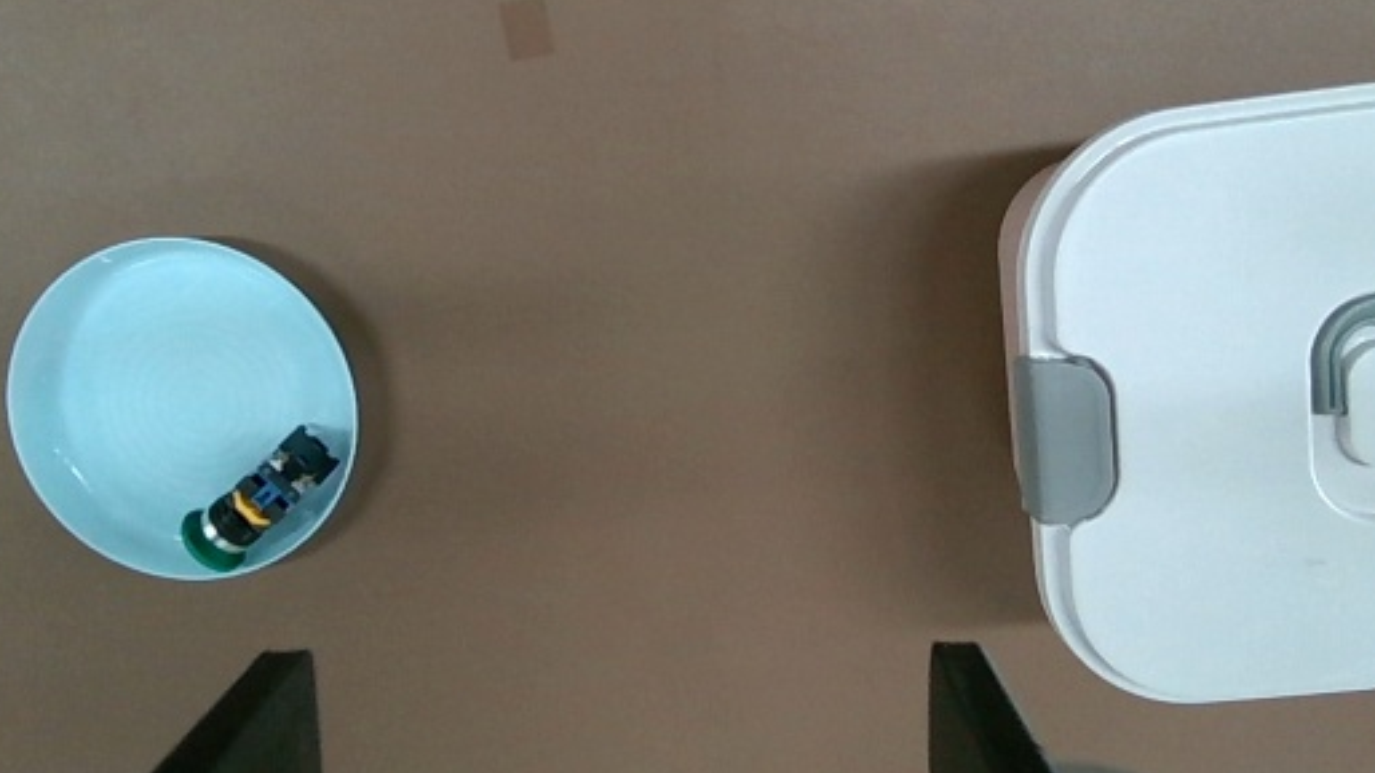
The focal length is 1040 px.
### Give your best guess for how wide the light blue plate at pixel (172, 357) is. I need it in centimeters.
18.7

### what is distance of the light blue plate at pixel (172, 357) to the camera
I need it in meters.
0.553

